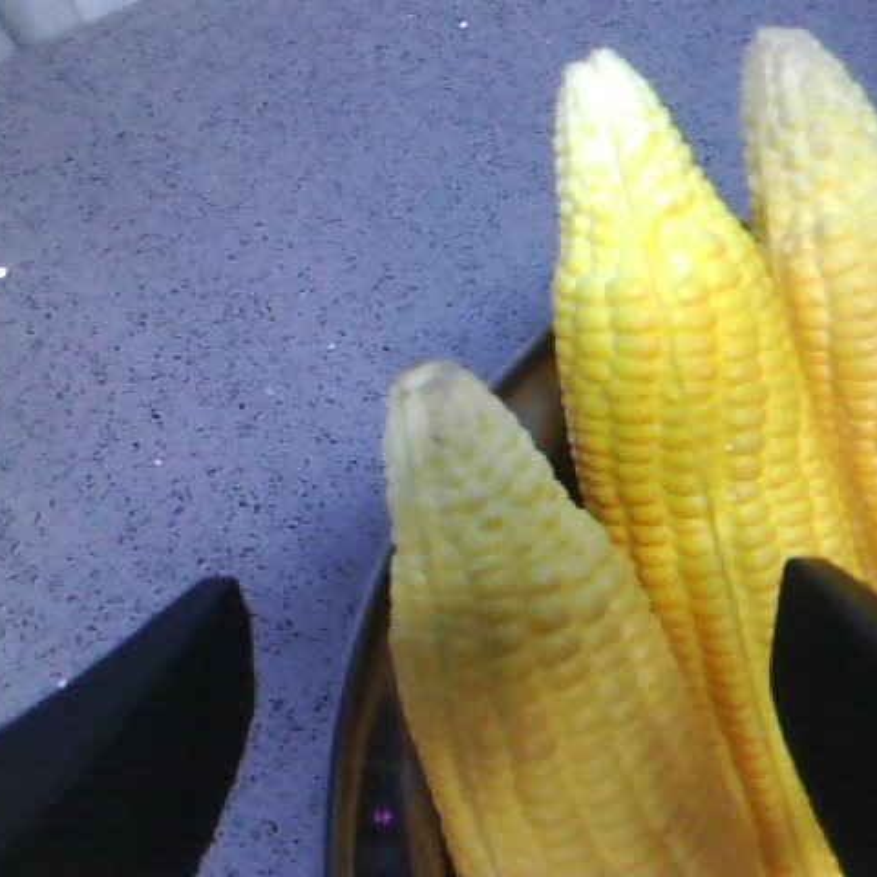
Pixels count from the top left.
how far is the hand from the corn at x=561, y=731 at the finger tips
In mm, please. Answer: Something like 18 mm.
